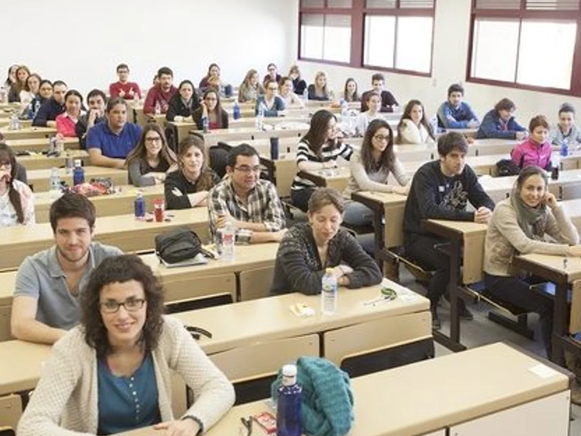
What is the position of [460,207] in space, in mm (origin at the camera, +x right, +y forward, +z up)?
(1183, 5119, 72)

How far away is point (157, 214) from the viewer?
4723 mm

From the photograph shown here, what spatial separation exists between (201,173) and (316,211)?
1844 millimetres

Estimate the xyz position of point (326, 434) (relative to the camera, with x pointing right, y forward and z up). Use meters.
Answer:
(0.11, 2.20, -0.65)

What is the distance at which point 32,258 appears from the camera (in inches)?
120

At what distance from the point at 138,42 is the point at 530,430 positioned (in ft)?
46.4

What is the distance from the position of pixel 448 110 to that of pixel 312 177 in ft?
13.6

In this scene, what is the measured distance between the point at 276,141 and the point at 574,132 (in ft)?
11.4

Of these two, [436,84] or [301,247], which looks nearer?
[301,247]

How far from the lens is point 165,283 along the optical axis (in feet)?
12.0

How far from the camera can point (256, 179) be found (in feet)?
15.0

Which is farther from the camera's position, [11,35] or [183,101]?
[11,35]

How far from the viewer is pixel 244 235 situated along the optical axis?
4.20m

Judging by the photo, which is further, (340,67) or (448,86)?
(340,67)

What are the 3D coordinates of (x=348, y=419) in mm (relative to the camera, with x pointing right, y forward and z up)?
(175, 2217, -604)

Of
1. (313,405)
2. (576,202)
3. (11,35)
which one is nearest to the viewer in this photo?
(313,405)

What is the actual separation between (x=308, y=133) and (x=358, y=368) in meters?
3.83

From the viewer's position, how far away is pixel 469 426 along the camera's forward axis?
2.42 metres

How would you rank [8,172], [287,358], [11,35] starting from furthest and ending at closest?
1. [11,35]
2. [8,172]
3. [287,358]

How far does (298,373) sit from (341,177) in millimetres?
4003

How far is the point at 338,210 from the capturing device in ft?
11.7

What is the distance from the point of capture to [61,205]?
9.87ft

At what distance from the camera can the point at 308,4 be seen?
1596 centimetres
